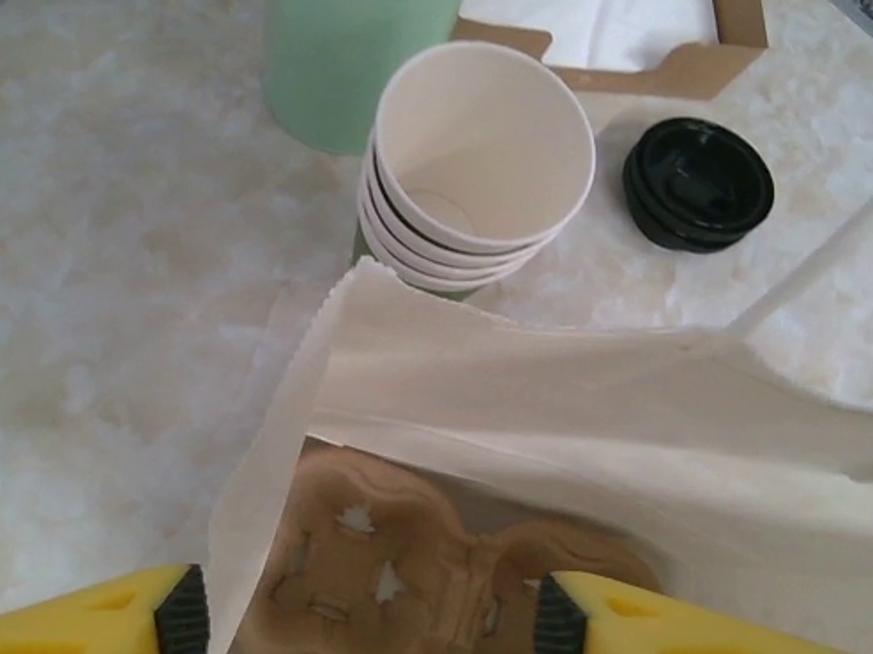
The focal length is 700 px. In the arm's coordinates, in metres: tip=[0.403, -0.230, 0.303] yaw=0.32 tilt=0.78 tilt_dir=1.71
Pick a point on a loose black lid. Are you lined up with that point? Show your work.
Loose black lid: pixel (700, 184)
Spot straight below the gripper: (274, 581)
Error right in the picture ≈ 0.257 m
Error up in the picture ≈ 0.242 m
Picture right, in the arm's axes = (cos(yaw), sin(yaw)) = (cos(0.32), sin(0.32)) = (0.949, 0.315)
Picture up, in the arm's axes = (-sin(yaw), cos(yaw)) = (-0.315, 0.949)
Move = error right × picture right + error up × picture up = 0.257 × (0.949, 0.315) + 0.242 × (-0.315, 0.949) = (0.168, 0.311) m
Target = tip + move = (0.403, -0.230) + (0.168, 0.311) = (0.571, 0.081) m
Length of the move = √(0.168² + 0.311²) = 0.353 m
Lined up (within 0.02 m)? 0.353 ≥ 0.02, so no
